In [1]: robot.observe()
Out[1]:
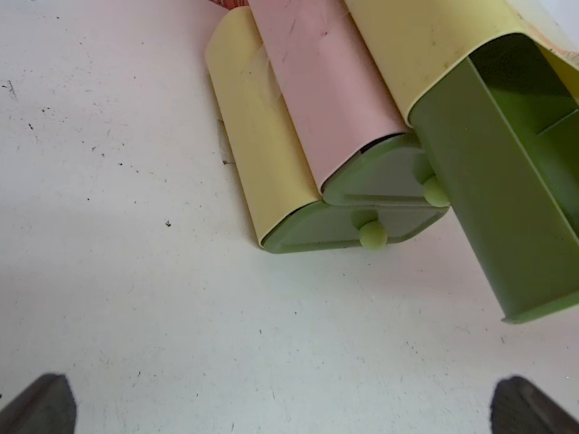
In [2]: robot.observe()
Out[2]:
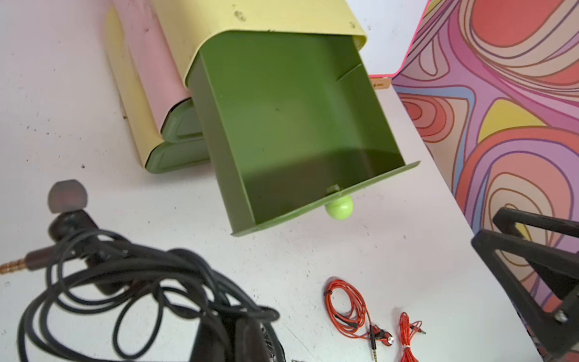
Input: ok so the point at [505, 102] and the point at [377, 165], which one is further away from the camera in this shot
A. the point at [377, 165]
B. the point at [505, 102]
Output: B.
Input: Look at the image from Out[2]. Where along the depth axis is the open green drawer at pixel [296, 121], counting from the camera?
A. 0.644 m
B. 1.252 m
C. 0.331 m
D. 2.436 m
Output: C.
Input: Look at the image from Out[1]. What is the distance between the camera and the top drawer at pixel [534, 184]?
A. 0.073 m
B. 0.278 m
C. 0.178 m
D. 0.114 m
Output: C.
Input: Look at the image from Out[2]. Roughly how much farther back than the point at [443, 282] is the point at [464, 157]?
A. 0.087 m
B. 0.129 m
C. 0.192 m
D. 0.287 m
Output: C.
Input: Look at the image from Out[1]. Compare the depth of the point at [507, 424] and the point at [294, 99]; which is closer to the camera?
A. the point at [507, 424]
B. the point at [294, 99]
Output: A.
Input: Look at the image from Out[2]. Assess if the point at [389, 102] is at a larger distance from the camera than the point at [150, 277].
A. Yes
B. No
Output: A.
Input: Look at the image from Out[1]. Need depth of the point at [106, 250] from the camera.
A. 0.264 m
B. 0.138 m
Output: A.
